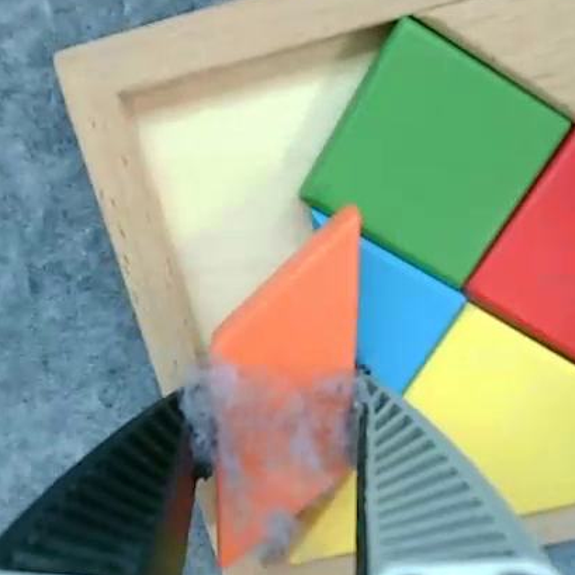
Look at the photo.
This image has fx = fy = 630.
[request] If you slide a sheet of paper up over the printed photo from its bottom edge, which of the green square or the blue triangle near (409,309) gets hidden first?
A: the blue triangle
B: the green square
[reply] A: the blue triangle
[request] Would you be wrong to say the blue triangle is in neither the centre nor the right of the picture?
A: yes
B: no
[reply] A: yes
